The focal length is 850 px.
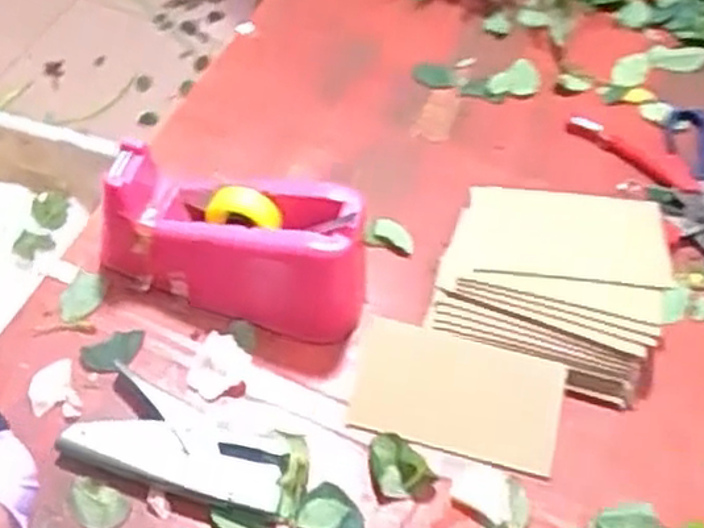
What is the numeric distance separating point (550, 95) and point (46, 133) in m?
0.789

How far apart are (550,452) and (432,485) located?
8.7 centimetres

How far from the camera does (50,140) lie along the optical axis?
4.124 ft

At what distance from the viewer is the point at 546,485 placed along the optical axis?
1.957 feet

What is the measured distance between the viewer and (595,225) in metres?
0.657

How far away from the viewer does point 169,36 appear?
1.959 m

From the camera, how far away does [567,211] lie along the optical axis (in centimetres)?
66.3

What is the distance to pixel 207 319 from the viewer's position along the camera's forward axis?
63.7 cm

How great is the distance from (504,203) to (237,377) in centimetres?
24.3

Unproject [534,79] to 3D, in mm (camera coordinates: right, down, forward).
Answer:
(167, -172, 817)

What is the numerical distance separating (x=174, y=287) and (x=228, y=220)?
0.350ft

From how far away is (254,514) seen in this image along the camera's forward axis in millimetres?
545

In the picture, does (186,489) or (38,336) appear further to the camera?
(38,336)

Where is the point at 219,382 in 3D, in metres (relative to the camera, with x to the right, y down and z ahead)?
(-0.098, 0.086, 0.613)

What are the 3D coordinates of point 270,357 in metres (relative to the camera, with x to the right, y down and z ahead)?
(-0.062, 0.069, 0.631)

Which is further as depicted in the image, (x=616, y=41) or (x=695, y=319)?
(x=616, y=41)

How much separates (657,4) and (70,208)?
93.3cm

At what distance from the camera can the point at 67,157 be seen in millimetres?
1287

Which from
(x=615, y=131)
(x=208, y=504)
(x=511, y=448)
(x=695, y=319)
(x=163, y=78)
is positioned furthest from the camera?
(x=163, y=78)

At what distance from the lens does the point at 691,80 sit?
0.815m

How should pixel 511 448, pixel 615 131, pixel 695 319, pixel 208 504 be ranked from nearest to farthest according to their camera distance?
pixel 208 504 → pixel 511 448 → pixel 695 319 → pixel 615 131

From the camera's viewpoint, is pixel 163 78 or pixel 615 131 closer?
pixel 615 131

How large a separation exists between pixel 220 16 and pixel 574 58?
51.07 inches
